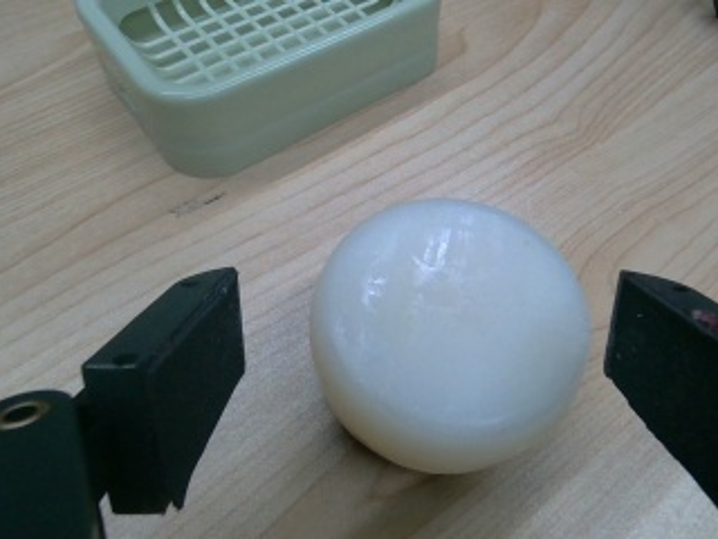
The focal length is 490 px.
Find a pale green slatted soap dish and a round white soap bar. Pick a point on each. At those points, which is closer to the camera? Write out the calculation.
Pale green slatted soap dish: pixel (236, 72), depth ≈ 15.3 cm
Round white soap bar: pixel (452, 311), depth ≈ 10.9 cm
Depths: 10.9 < 15.3
Answer: round white soap bar
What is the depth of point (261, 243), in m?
0.160
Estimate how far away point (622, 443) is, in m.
0.131
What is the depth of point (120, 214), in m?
0.163
